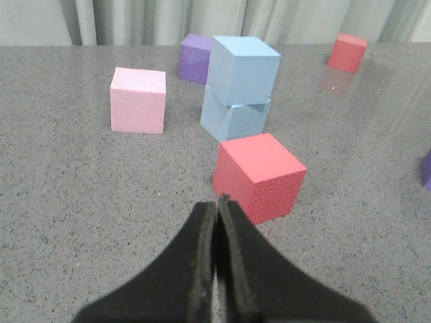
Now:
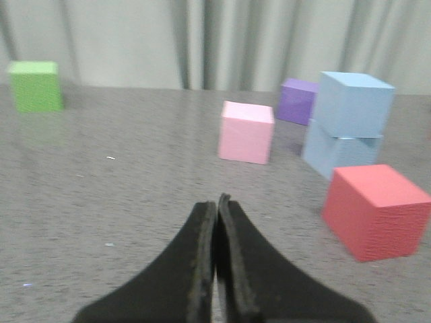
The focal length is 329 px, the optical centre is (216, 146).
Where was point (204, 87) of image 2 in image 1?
[98, 42]
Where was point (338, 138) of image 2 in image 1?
[230, 107]
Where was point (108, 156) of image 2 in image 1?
out of view
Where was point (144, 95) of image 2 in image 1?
[23, 56]
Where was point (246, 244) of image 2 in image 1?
on the gripper
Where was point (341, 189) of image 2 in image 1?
[225, 163]
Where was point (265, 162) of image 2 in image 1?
[161, 132]
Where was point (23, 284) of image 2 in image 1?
out of view
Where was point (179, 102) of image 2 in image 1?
[67, 63]
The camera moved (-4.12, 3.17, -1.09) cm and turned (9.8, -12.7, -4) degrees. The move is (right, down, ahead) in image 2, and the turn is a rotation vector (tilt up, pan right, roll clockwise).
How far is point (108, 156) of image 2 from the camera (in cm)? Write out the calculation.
Same point in image 1: out of view, so can't triangulate
Depth by eye: about 41.4 cm
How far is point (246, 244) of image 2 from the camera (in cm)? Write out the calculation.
Same point in image 1: it moves with the camera, so can't triangulate
Depth by eye: about 8.6 cm
